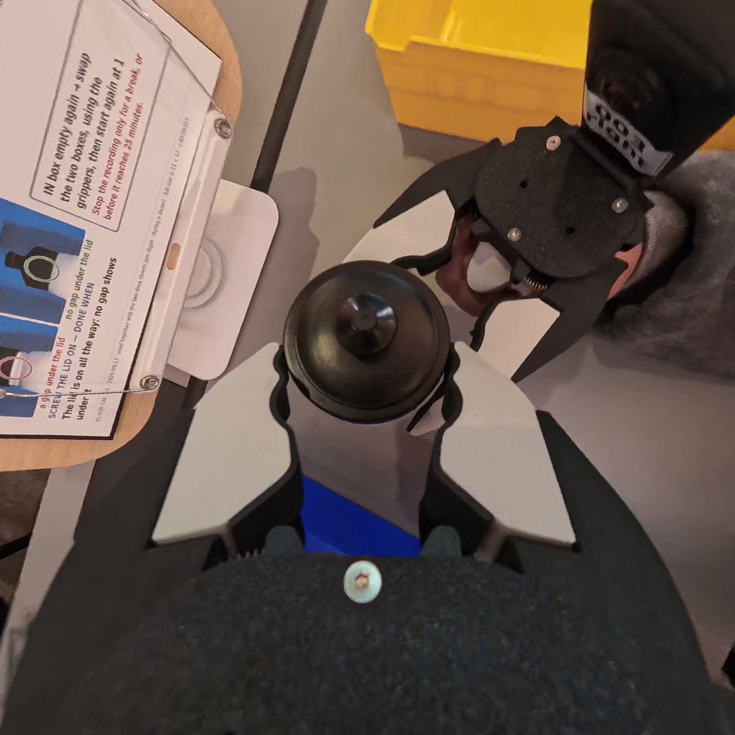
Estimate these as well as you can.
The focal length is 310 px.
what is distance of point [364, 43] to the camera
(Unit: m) 0.326 m
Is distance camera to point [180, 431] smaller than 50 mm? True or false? false
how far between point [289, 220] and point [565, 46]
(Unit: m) 0.311 m
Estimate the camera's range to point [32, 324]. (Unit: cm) 19.0 cm
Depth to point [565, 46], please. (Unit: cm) 28.9 cm
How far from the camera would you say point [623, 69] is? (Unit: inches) 3.3 in
